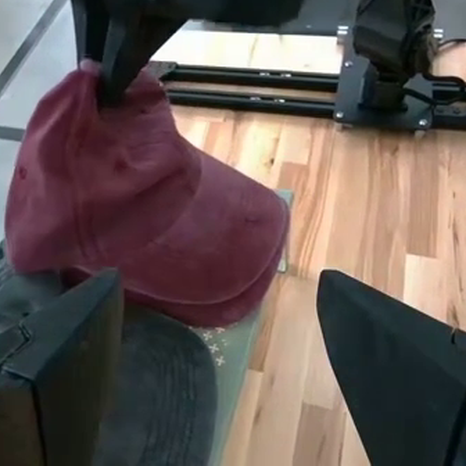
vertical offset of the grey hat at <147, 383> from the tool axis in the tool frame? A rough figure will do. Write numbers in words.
Down: six inches
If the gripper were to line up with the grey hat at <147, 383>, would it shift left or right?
Left
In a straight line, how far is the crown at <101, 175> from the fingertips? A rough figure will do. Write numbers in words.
Seven inches
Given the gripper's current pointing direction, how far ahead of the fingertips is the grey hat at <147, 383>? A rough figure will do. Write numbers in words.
Six inches
